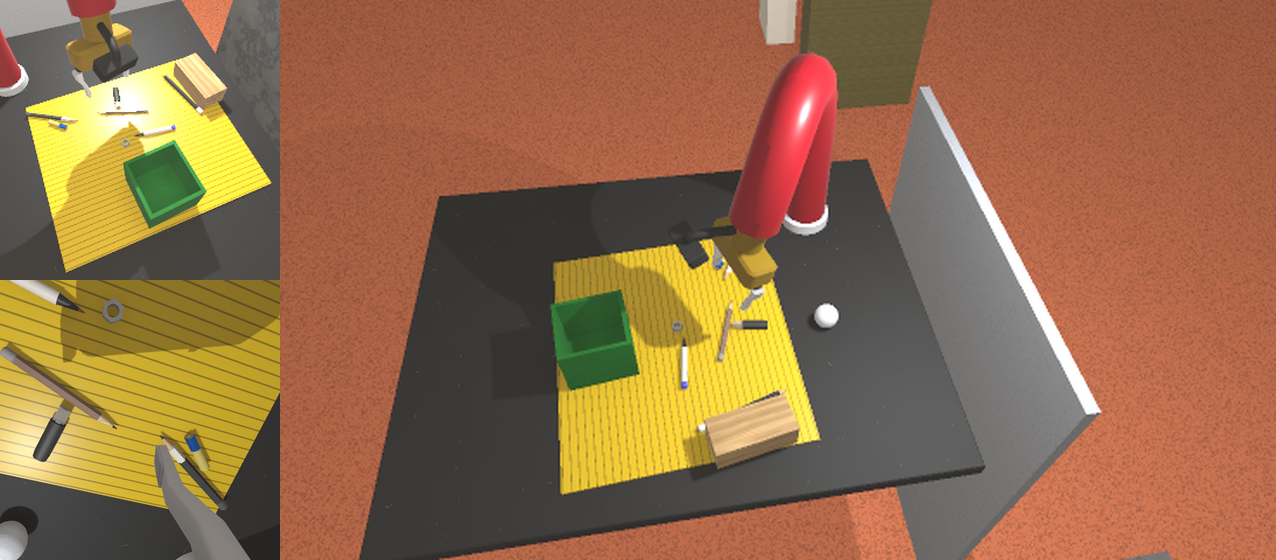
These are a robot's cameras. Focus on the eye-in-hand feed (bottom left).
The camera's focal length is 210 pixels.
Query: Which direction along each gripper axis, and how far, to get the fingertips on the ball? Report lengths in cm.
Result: Left: 8.2 centimetres; down: 13.4 centimetres; forward: 2.3 centimetres.
